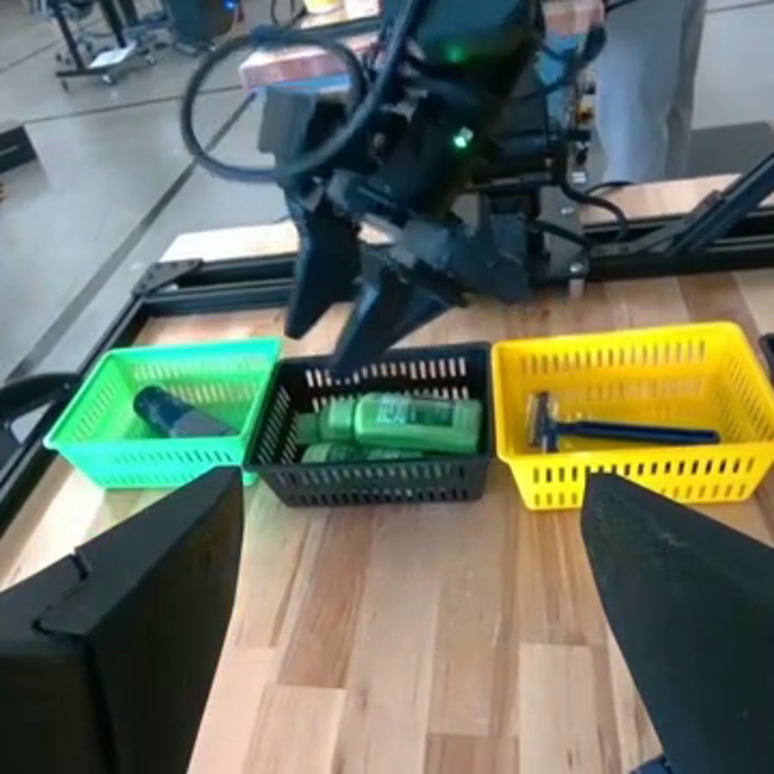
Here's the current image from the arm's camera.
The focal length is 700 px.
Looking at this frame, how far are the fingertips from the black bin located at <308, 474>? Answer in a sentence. The black bin located at <308, 474> sits 324 mm from the gripper's fingertips.
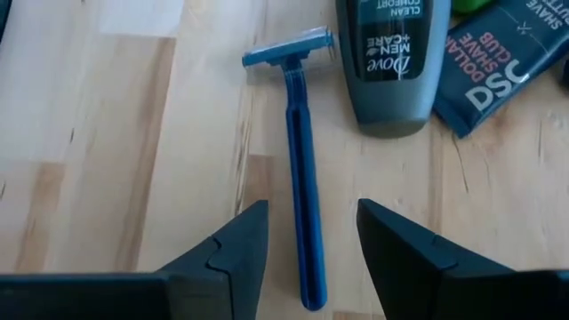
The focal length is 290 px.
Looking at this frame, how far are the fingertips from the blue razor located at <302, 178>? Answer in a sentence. The blue razor located at <302, 178> sits 18 mm from the gripper's fingertips.
